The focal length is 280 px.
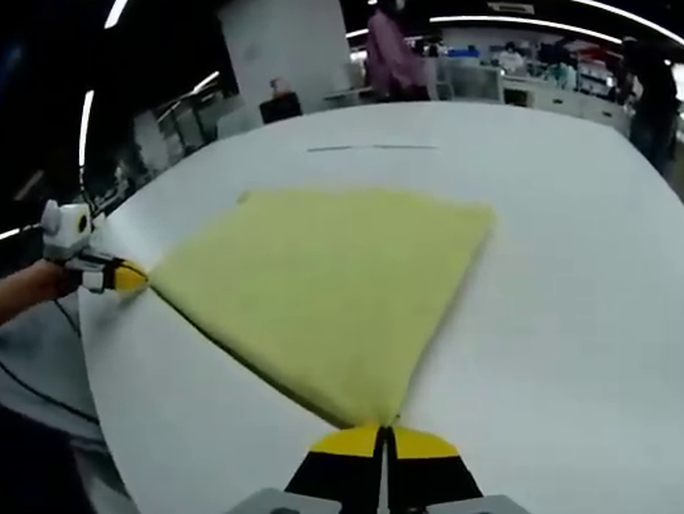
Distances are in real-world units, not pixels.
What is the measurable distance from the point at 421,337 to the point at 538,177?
0.921 ft

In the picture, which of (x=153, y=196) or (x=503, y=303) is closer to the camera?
(x=503, y=303)

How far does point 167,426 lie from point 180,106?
19.915ft

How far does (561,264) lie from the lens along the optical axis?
162 mm

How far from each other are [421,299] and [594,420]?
0.124 metres

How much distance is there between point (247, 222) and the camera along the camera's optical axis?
1.038 feet

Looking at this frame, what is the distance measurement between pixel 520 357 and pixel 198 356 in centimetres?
21.8

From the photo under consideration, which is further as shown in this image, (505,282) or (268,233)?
(268,233)

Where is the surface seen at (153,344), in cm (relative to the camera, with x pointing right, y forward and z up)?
(-18.0, 21.1, -7.2)

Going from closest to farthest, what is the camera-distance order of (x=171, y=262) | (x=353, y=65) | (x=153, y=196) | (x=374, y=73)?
(x=171, y=262), (x=153, y=196), (x=374, y=73), (x=353, y=65)

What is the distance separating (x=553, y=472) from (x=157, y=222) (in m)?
0.717

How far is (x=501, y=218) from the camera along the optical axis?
0.731 feet

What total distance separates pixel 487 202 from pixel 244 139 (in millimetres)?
1199

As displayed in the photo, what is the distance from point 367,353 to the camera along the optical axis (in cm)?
14.1

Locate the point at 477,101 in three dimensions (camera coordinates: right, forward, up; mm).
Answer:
(993, 1778, 1277)

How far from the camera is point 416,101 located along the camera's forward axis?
1595mm

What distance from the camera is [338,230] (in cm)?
24.8

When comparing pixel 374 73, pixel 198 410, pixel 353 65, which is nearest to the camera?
pixel 198 410

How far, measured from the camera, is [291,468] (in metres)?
0.107

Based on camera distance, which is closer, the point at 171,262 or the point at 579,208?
the point at 579,208

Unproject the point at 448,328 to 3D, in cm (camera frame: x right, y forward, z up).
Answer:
(6.1, 15.0, -4.1)

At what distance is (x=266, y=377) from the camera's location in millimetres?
153

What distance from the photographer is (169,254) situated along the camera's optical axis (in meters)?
0.323
